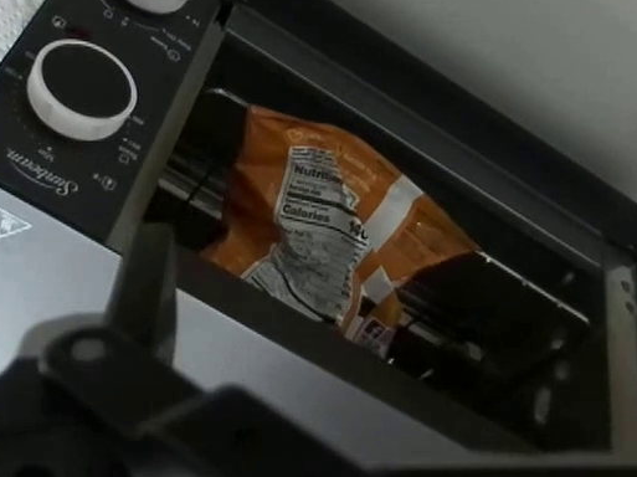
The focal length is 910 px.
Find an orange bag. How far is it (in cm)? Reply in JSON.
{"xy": [338, 229], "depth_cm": 41.8}
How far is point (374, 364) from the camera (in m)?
0.377
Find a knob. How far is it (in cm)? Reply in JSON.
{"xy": [78, 82], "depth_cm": 35.5}
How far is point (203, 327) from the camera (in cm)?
35.8
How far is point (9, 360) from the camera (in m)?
0.393
